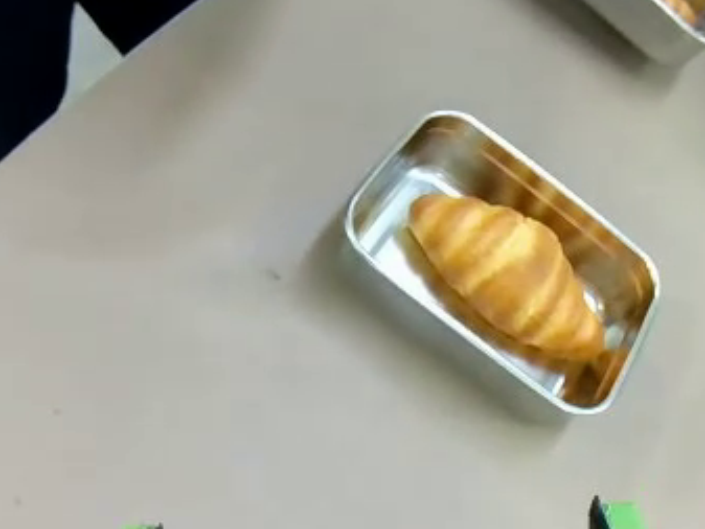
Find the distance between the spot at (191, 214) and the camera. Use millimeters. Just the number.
440
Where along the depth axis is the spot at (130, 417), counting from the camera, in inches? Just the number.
15.0
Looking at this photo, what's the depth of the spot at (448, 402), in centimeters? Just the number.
43.5
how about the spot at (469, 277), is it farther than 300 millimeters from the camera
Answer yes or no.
yes
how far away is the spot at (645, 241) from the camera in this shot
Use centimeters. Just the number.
53.1
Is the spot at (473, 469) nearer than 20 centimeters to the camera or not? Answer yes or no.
no
